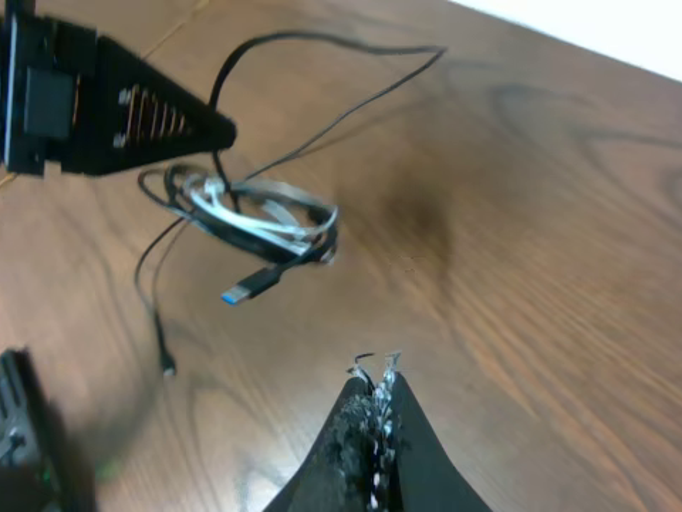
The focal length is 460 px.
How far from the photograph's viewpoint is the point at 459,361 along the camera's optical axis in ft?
1.335

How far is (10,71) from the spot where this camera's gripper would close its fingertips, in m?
0.207

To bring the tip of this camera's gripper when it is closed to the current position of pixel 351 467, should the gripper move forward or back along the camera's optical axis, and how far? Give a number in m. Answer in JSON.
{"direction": "back", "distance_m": 0.027}

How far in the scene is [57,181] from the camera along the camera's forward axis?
784 mm

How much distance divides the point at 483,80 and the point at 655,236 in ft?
0.860

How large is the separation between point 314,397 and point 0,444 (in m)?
0.372

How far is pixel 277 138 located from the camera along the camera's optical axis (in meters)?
0.622

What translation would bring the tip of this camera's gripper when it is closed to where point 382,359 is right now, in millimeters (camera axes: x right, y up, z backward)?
(36, -63, -341)

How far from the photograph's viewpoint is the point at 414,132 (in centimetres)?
53.9

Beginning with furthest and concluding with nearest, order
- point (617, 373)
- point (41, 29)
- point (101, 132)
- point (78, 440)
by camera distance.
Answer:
point (78, 440) → point (617, 373) → point (101, 132) → point (41, 29)

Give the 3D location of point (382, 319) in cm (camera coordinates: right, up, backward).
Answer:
(4.2, -6.2, -45.3)

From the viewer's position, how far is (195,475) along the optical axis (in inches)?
18.07

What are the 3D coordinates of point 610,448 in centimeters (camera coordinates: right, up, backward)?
(20.4, -14.6, -33.7)

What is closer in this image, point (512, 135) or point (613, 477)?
point (613, 477)

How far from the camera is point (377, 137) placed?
1.829ft

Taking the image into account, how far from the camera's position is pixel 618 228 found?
40.3 cm

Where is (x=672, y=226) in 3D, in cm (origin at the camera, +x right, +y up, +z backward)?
(29.0, 2.5, -38.6)

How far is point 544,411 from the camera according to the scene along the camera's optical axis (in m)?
0.364

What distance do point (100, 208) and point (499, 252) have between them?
1.910 feet

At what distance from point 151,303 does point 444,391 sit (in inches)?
14.79

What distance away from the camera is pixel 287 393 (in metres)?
0.458

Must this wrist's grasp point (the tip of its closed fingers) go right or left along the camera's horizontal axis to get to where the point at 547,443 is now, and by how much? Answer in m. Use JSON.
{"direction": "right", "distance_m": 0.158}

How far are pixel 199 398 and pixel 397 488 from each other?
1.565ft

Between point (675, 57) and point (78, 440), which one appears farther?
point (78, 440)

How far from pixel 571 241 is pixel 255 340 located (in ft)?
1.092

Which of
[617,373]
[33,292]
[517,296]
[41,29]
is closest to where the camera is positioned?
[41,29]

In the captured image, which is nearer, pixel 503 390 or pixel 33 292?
pixel 503 390
